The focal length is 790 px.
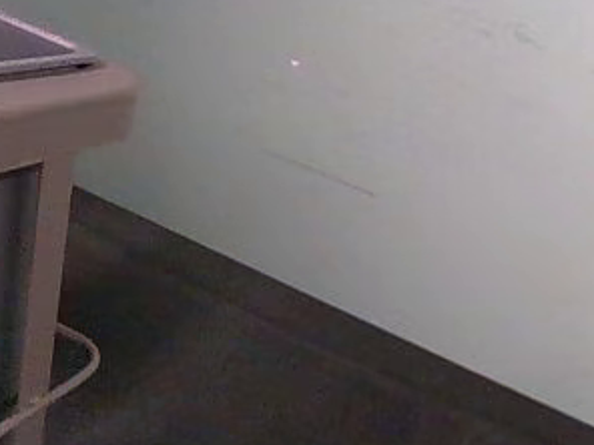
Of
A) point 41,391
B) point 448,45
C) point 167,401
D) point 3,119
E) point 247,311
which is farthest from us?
point 448,45

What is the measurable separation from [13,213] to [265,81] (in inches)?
23.61

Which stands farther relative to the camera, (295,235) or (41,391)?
(295,235)

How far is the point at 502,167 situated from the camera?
0.68 m

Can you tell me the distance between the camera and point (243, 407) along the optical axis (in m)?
0.34

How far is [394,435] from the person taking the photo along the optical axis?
0.34 m

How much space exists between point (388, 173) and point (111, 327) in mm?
417

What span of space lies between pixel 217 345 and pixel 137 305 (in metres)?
0.04

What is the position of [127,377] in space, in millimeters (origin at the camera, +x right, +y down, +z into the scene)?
(-70, 65, 340)

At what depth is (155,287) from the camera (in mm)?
394

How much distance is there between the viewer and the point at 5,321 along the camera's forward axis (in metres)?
0.20

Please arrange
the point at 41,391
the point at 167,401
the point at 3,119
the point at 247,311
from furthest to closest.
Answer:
the point at 247,311 > the point at 167,401 > the point at 41,391 > the point at 3,119

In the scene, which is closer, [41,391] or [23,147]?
[23,147]

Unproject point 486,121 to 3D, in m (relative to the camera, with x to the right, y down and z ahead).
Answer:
(0.165, -0.088, 0.678)

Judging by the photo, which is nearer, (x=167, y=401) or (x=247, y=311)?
(x=167, y=401)

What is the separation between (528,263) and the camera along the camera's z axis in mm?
698

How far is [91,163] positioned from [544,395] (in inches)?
21.15

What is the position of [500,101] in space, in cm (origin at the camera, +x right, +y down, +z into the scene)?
(17.4, -10.4, 66.6)

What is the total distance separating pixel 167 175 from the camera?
2.806 ft

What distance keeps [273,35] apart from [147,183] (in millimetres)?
225

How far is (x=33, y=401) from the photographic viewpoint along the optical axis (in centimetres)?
20.9

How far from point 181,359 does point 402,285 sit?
43.7cm

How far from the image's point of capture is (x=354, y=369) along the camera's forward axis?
14.64 inches
